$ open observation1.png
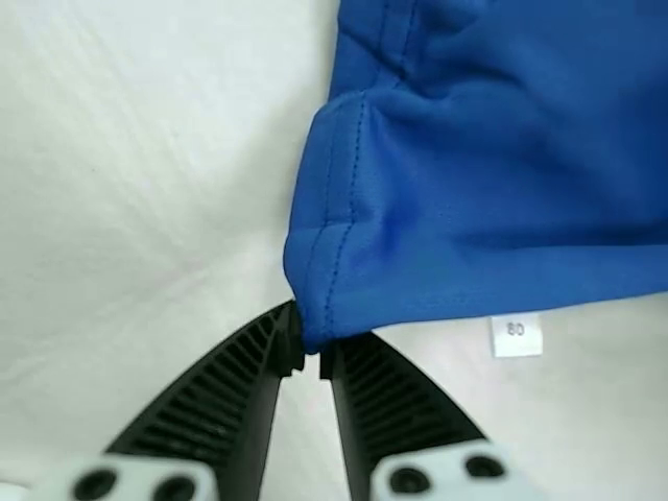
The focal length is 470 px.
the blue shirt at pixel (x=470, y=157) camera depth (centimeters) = 15.0
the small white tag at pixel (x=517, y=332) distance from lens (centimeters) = 17.4
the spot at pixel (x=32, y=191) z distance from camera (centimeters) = 16.6
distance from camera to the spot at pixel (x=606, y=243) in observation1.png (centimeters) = 15.8
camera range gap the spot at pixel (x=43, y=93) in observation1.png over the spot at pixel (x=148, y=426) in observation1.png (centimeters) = 7.1
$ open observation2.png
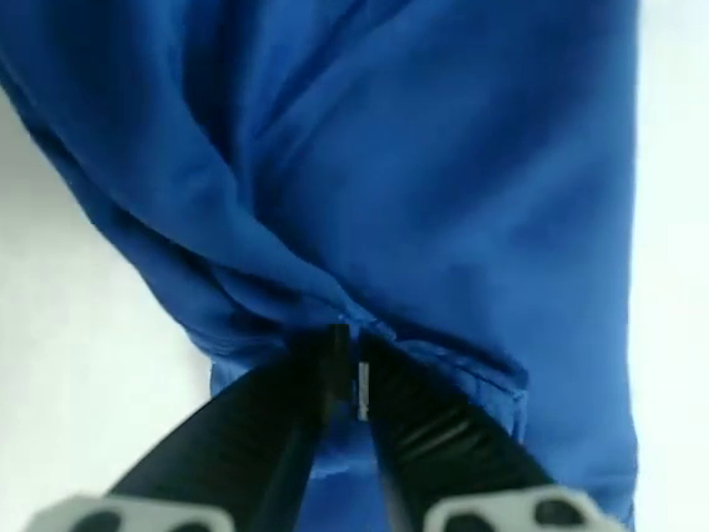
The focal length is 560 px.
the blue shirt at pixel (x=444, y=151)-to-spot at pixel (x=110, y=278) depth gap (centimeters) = 2.3
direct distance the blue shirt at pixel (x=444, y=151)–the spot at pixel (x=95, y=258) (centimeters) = 8.9
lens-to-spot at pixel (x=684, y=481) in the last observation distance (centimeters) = 16.9
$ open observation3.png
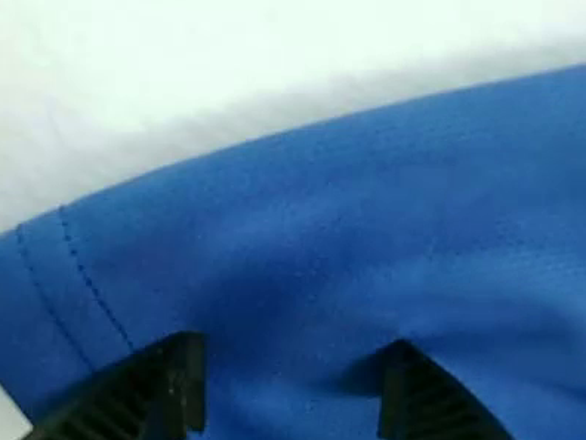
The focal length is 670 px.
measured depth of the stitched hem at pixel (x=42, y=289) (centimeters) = 11.5
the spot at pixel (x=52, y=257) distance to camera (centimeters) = 11.4
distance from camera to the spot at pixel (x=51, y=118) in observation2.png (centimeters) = 11.7
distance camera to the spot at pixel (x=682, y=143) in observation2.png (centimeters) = 12.9
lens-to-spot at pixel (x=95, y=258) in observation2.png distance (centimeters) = 14.3
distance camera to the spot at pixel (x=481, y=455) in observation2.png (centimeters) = 8.9
